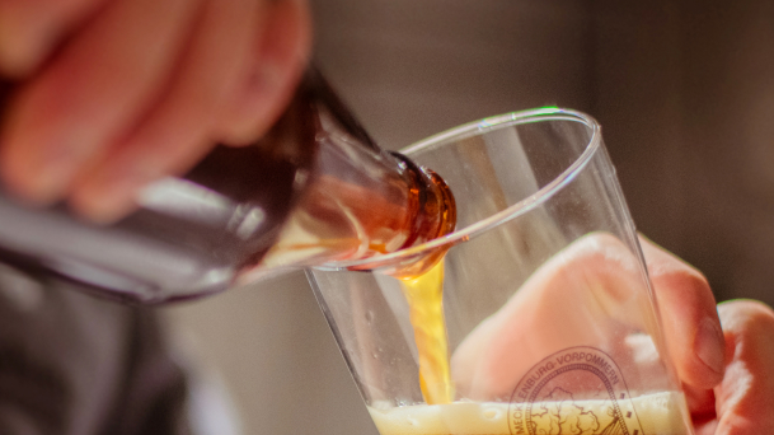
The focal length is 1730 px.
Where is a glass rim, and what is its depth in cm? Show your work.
Position in the image: (502, 214)
Opposite edges: (325, 271), (590, 115)
Size in the image = √((590 - 325)² + (271 - 115)²) = 308 px
Actual size ≈ 6.3 cm
Distance = focal length × actual size / size in the image = 1730 × 6.3 / 308 = 35.4 cm
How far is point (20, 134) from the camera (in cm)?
25.9
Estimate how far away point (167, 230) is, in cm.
29.4
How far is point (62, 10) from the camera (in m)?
0.255
